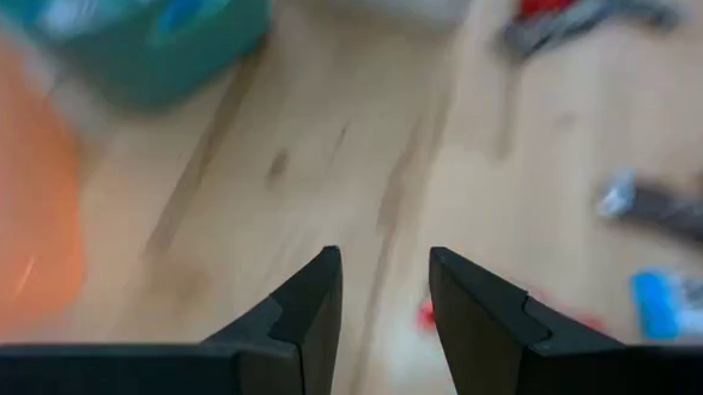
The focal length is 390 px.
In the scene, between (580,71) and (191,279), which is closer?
(191,279)

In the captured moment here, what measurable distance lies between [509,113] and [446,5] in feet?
0.28

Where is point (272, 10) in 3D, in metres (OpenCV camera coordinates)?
(-0.054, -0.127, 0.261)

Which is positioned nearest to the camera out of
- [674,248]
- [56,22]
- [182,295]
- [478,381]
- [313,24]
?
[478,381]

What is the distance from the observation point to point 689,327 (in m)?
0.19

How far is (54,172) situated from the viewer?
18.6 cm

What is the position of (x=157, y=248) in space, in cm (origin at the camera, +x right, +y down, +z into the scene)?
(-9.8, 2.6, 19.4)

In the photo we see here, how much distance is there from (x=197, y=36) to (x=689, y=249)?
289 mm

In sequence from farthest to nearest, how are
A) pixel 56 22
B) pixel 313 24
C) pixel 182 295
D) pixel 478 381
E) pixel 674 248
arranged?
pixel 313 24 > pixel 674 248 > pixel 182 295 > pixel 56 22 > pixel 478 381

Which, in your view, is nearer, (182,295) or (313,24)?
(182,295)

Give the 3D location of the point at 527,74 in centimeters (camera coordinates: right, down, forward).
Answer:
(11.7, -8.1, 25.5)

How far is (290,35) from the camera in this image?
254mm

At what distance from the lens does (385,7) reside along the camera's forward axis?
0.861 ft

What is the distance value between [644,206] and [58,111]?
1.092ft

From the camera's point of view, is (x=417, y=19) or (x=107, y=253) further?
(x=417, y=19)

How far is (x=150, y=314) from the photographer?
18.2 centimetres

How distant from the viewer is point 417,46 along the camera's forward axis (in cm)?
25.8

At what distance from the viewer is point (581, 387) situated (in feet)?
0.15

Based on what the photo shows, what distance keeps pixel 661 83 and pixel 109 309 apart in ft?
1.18

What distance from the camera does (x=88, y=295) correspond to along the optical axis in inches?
7.22

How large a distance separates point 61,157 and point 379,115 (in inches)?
6.78

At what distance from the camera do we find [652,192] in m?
0.22

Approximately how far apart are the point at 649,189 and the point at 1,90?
1.056 feet
